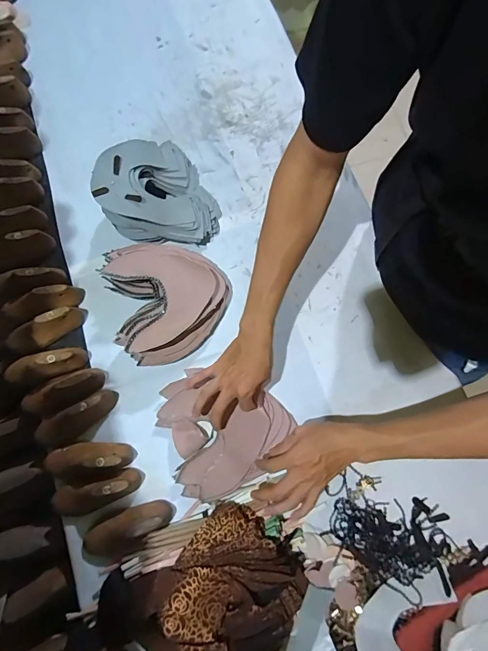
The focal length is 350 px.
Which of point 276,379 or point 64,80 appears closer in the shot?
point 276,379

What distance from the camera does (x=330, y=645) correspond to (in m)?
0.469

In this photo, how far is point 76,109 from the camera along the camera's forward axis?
752 mm

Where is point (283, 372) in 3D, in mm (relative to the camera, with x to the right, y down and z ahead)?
(69, 80, 610)

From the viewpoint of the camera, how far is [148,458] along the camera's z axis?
58.8 cm

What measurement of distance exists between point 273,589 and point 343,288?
0.478 metres

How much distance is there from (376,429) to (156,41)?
91.6 centimetres

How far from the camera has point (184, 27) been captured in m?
0.788

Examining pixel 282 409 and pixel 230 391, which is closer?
pixel 230 391

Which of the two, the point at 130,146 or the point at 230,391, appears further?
the point at 130,146

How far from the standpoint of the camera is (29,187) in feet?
2.199

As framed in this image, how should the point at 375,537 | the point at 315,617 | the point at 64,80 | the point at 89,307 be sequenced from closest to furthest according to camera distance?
the point at 315,617 → the point at 375,537 → the point at 89,307 → the point at 64,80

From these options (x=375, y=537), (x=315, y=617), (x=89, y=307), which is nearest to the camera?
(x=315, y=617)

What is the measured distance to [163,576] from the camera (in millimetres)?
500

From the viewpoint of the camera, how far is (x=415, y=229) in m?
0.431

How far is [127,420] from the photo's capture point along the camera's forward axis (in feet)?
1.969

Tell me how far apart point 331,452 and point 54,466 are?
435 millimetres

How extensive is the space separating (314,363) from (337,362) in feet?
0.128

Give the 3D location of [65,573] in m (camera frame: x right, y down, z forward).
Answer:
(-0.285, 0.395, 0.564)

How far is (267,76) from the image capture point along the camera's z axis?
0.768m

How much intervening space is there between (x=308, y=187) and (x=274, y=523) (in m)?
0.471

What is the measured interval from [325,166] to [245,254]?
289mm

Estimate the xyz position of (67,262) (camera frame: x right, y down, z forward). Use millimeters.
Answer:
(-330, -117, 660)
